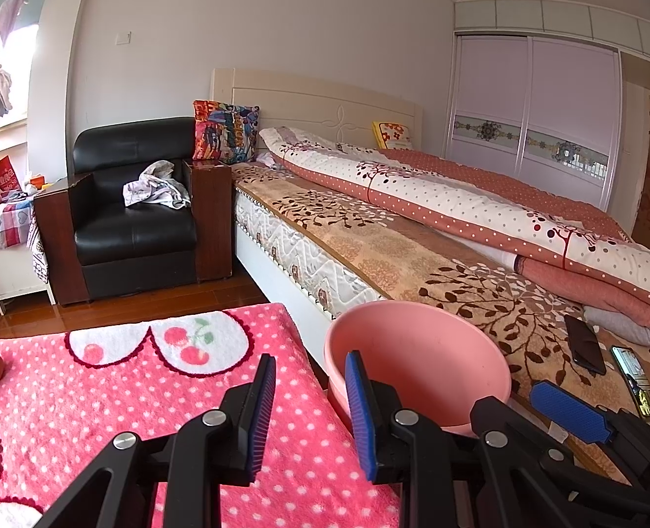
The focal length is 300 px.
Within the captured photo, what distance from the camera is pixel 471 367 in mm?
367

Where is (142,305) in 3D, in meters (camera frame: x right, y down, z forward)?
(-0.803, 0.173, 1.153)

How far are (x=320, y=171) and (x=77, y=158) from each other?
1364mm

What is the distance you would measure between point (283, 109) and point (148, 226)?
118.2 centimetres

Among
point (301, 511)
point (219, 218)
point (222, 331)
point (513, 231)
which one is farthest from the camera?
point (219, 218)

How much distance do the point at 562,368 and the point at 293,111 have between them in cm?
198.1

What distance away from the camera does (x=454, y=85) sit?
8.441 ft

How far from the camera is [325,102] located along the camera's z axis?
1926mm

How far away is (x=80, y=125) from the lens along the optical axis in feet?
4.04

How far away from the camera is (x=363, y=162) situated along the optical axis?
3.391 feet

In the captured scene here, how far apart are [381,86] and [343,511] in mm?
2652

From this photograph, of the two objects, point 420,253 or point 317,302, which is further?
point 317,302

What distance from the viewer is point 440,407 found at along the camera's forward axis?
1.325 feet

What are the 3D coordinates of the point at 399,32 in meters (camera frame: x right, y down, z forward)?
(0.686, -2.073, 2.057)

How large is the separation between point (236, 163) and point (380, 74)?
57.89 inches

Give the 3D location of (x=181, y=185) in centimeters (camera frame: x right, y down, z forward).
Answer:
(-70.1, -39.7, 133.7)

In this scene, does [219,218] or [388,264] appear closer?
[388,264]

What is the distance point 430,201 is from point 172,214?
3.382 ft

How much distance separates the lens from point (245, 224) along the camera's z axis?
123.9cm

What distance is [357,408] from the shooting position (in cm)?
8.6

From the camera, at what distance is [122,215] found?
3.632ft

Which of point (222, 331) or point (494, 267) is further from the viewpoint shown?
point (494, 267)

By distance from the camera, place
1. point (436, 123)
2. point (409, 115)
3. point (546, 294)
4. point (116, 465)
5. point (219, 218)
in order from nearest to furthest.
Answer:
point (116, 465) < point (546, 294) < point (219, 218) < point (409, 115) < point (436, 123)
